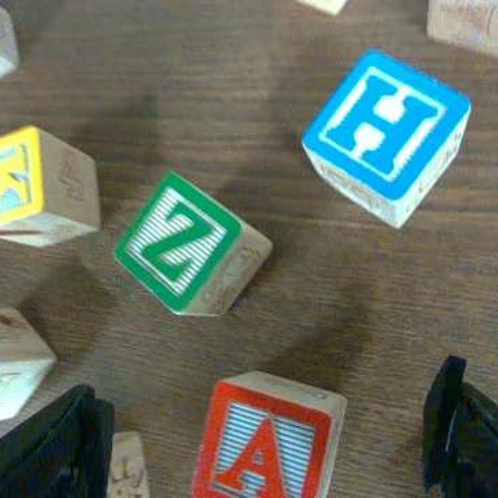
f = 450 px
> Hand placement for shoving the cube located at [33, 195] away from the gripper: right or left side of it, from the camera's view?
right
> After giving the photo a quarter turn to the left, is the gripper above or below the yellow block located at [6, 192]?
above
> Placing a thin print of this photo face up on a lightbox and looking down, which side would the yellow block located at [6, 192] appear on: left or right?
left
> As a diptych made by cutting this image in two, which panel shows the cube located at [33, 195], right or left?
left
